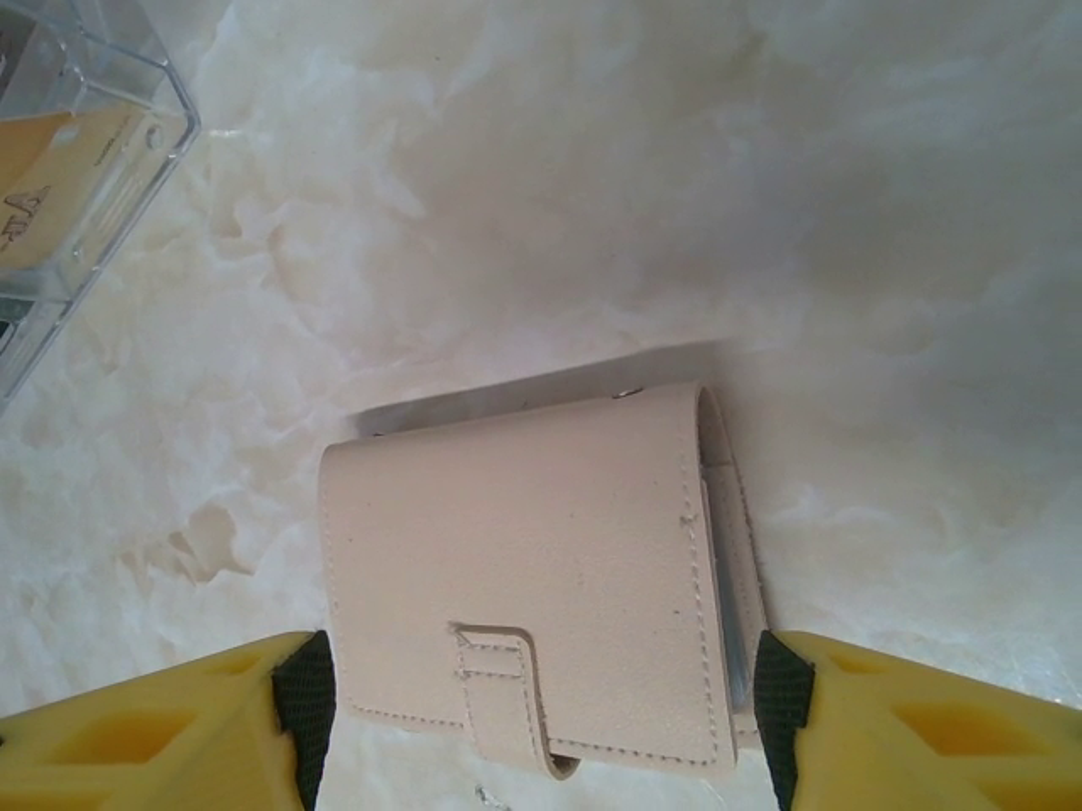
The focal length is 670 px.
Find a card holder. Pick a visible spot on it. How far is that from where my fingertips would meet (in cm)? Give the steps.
Where the fingertips would meet: at (545, 663), depth ≈ 9.3 cm
Card holder: at (524, 575), depth ≈ 14.1 cm
Forward = object depth − fingertip depth = 14.1 − 9.3 = 4.8 cm
Right of the fingertips ≈ -0.4 cm
Down from the fingertips ≈ -0.1 cm
Total distance = √(forward² + right² + down²) = √(4.8² + (-0.4)² + (-0.1)²) = 4.8 cm
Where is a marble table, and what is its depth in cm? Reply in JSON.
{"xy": [677, 203], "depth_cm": 13.6}
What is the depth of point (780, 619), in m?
0.139
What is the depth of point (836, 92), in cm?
11.9
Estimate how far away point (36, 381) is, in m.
0.273
